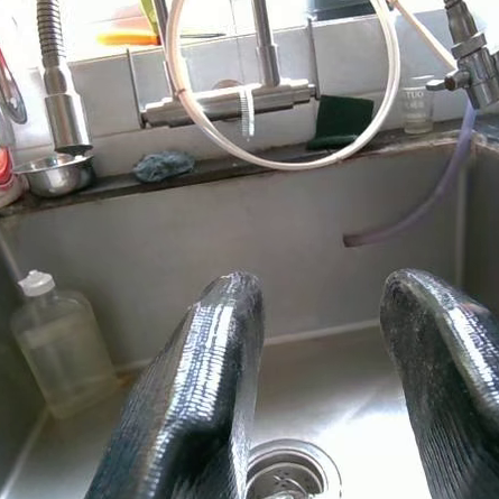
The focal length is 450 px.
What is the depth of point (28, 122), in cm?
48.3
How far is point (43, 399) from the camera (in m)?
0.491
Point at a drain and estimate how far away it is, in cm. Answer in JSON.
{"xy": [288, 465], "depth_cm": 41.7}
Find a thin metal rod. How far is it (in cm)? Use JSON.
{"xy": [264, 34], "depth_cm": 45.2}
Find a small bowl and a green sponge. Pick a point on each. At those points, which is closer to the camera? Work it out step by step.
Small bowl: at (59, 174), depth ≈ 46.4 cm
Green sponge: at (343, 117), depth ≈ 51.2 cm
Depths: 46.4 < 51.2
Answer: small bowl
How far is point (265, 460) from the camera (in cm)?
41.9
